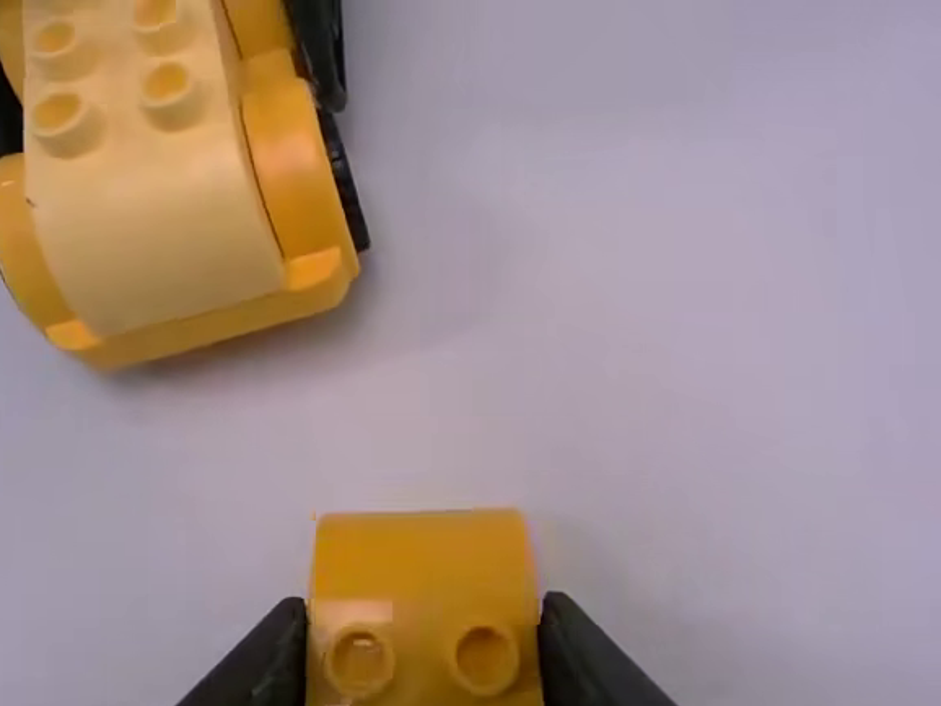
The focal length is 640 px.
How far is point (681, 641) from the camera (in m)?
0.105
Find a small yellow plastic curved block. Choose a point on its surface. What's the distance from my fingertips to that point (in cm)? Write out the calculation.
Where the fingertips would meet: at (426, 631), depth ≈ 9.5 cm
Small yellow plastic curved block: at (425, 690), depth ≈ 8.1 cm
Ahead = object depth - fingertip depth = 8.1 - 9.5 = -1.4 cm
Right of the fingertips ≈ 0.0 cm
Down from the fingertips ≈ 0.2 cm
Straight-line distance = √(ahead² + right² + down²) = √((-1.4)² + 0.0² + 0.2²) = 1.4 cm
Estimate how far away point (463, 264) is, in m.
0.133
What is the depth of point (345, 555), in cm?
8.9
